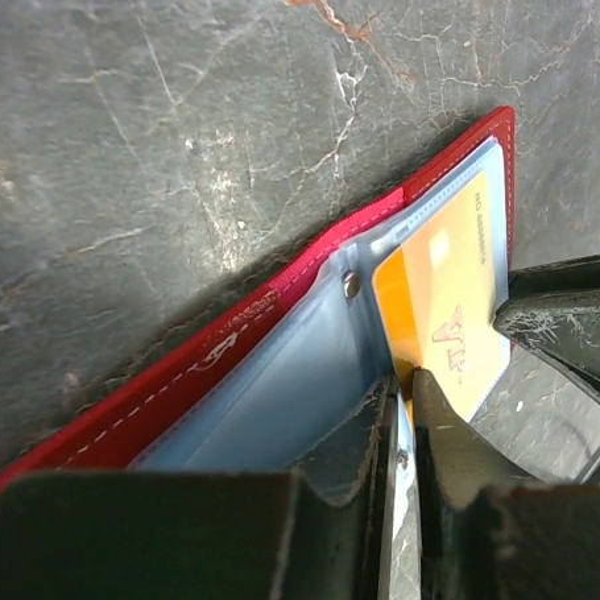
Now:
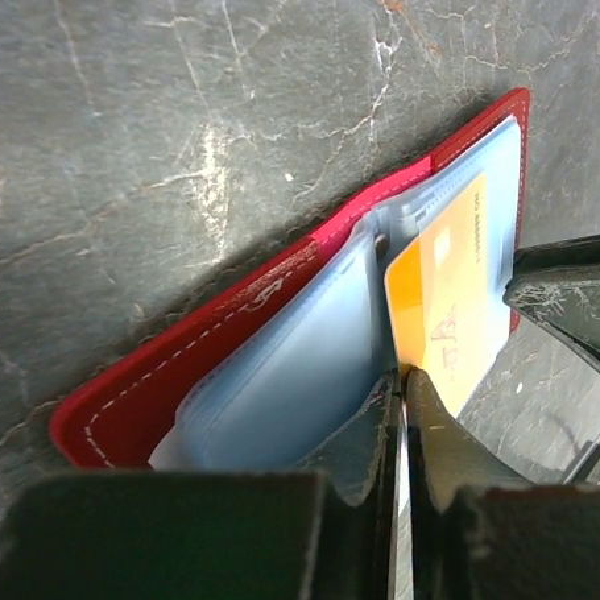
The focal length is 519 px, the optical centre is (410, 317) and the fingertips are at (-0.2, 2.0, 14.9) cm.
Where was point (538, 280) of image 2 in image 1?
[529, 306]
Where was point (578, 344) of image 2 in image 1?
[573, 372]
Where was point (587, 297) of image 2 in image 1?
[581, 324]
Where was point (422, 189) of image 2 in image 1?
[394, 223]
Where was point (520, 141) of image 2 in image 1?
[504, 162]
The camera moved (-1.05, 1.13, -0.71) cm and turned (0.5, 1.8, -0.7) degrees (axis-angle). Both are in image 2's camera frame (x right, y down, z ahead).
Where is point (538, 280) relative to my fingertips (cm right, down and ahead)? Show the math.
In image 1: (529, 306)
Lens distortion: small
With the camera's turn undone = (529, 306) rotated by (-0.5, -1.8, 0.7) degrees = (512, 312)
Parallax in y = 312 - 280 = 32 px
Pixels from centre = 312 - 317 = -5 px
Depth = (focal length × move down - pixels from centre × move ahead) / parallax = (519 × 1.13 - (-5) × (-0.71)) / 32 = (586.47 - 3.55) / 32 = 582.92 / 32 = 18.2 cm
Right of the camera = (x - centre x) × depth / focal length = (538 - 410) × 18.2 / 519 = 4.5 cm
Down from the camera = (y - centre y) × depth / focal length = (280 - 317) × 18.2 / 519 = -1.3 cm
From the fingertips = (right, down, depth) - fingertips = (4.5, -1.3, 18.2) - (-0.2, 2.0, 14.9) = (4.7, -3.3, 3.3) cm
Is that point where the fingertips would close? no
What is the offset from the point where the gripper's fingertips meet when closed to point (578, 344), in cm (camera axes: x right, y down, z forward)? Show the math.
In image 1: (573, 372)
Lens distortion: small
With the camera's turn undone = (573, 372) rotated by (-0.5, -1.8, 0.7) degrees = (555, 378)
Parallax in y = 378 - 344 = 34 px
Pixels from centre = 378 - 317 = 61 px
Depth = (focal length × move down - pixels from centre × move ahead) / parallax = (519 × 1.13 - 61 × (-0.71)) / 34 = (586.47 - (-43.31)) / 34 = 629.78 / 34 = 18.5 cm
Right of the camera = (x - centre x) × depth / focal length = (578 - 410) × 18.5 / 519 = 6.0 cm
Down from the camera = (y - centre y) × depth / focal length = (344 - 317) × 18.5 / 519 = 1.0 cm
From the fingertips = (right, down, depth) - fingertips = (6.0, 1.0, 18.5) - (-0.2, 2.0, 14.9) = (6.2, -1.0, 3.6) cm
Is that point where the fingertips would close? no
